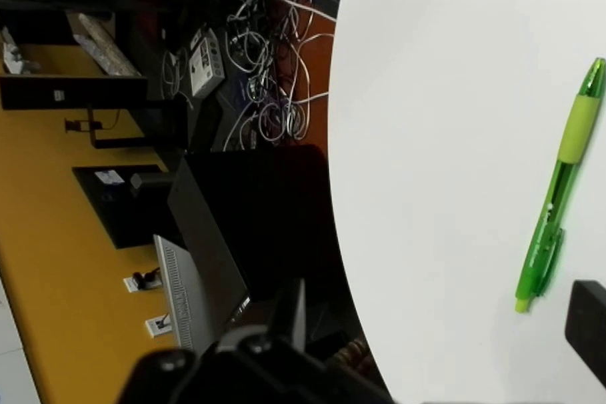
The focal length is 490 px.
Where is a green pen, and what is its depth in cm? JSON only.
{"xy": [558, 194], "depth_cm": 24.6}
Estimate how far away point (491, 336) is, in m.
0.297
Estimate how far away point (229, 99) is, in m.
2.022
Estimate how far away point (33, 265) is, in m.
1.785
